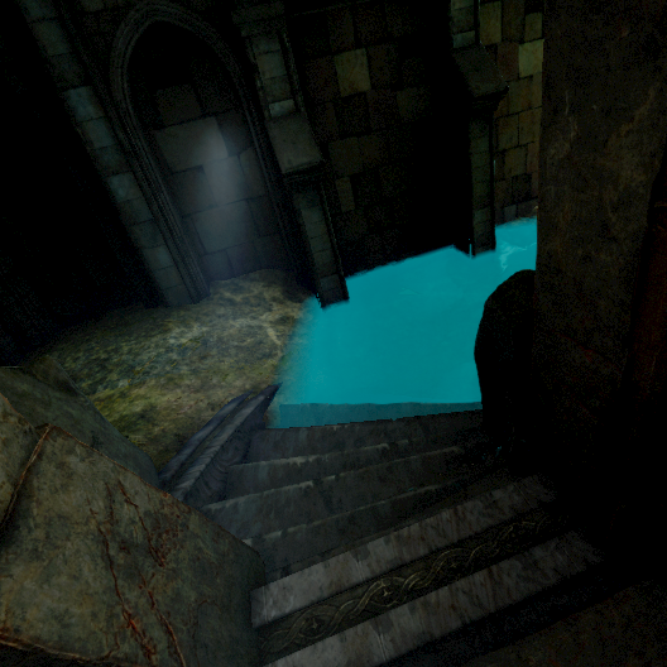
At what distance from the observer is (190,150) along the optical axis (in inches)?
282

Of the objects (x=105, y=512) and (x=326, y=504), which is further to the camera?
(x=326, y=504)

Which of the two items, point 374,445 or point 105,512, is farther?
point 374,445

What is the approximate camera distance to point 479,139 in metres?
7.14

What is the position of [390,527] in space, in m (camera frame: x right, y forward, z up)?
(0.37, 2.60, -1.21)

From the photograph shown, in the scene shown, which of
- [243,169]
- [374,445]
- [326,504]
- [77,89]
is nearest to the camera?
[326,504]

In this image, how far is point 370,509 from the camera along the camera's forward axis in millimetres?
3032

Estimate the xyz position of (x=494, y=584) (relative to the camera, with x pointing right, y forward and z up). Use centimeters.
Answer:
(73, 187, -113)

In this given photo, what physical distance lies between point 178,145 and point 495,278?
259 inches

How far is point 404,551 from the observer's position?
2.08 meters

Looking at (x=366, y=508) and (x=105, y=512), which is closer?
(x=105, y=512)

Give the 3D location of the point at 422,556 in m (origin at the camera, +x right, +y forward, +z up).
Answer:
(0.44, 2.05, -1.09)

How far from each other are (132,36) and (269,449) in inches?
245

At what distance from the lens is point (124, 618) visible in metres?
1.46

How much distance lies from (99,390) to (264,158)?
460cm

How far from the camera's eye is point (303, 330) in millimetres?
7495

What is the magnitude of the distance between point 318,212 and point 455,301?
3.22m

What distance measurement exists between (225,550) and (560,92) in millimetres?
2444

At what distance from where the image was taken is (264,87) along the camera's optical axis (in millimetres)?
6218

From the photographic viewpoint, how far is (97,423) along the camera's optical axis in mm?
3416

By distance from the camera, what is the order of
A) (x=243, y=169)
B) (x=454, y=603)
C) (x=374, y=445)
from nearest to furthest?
(x=454, y=603)
(x=374, y=445)
(x=243, y=169)

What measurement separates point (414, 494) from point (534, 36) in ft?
29.2

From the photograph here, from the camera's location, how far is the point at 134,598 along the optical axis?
1.54m
